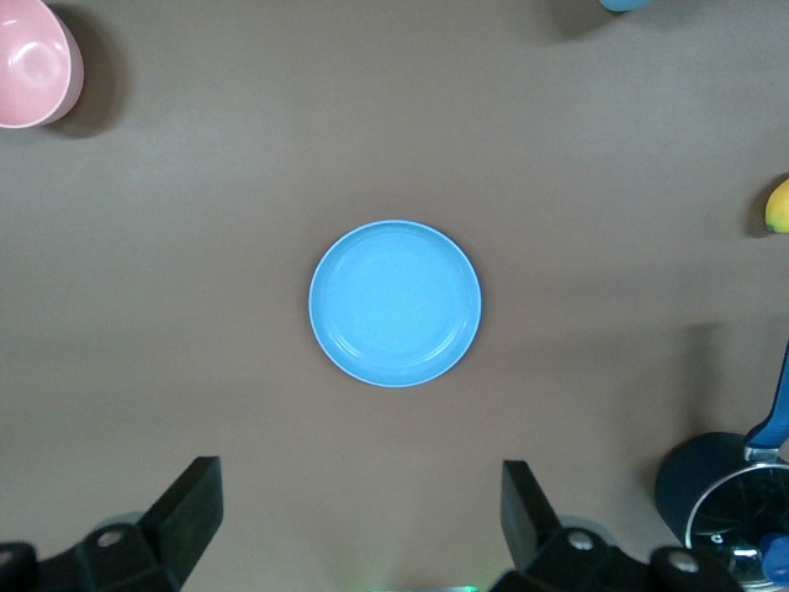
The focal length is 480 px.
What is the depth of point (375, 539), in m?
0.645
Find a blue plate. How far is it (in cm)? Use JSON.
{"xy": [396, 304], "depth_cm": 56.9}
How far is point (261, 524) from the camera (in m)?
0.643
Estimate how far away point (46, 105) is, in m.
0.528
